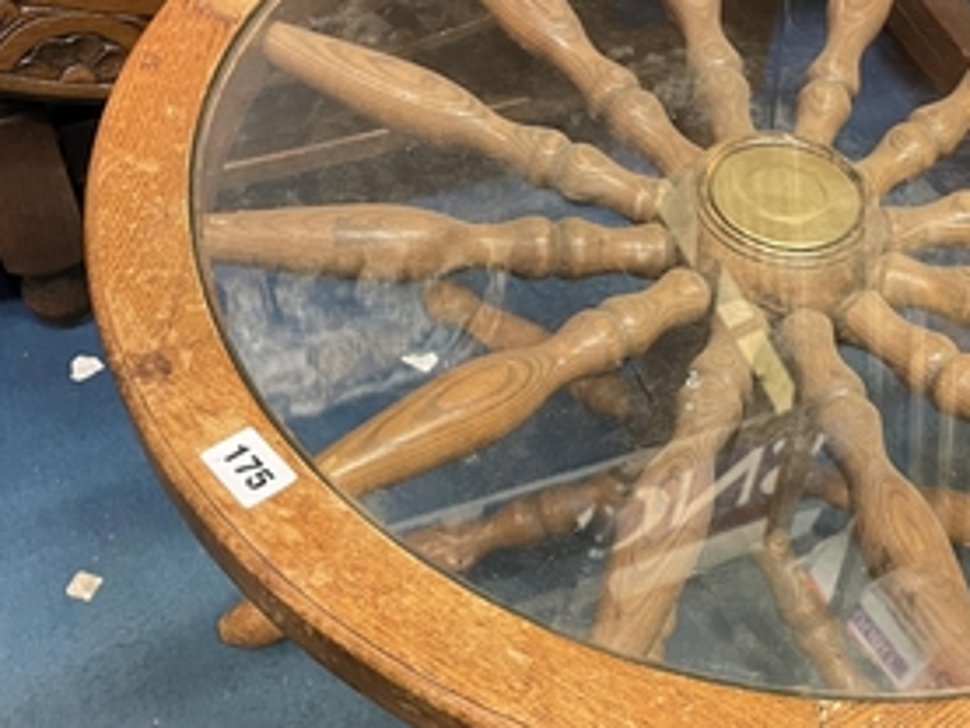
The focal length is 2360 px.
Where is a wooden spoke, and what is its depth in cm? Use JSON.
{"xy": [432, 243], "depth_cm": 103.3}
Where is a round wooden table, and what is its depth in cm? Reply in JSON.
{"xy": [761, 341], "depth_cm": 103.5}
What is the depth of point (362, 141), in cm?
107.5
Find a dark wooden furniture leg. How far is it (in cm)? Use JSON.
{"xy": [22, 197], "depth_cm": 138.9}
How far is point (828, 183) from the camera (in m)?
1.07
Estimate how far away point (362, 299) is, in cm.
102.4
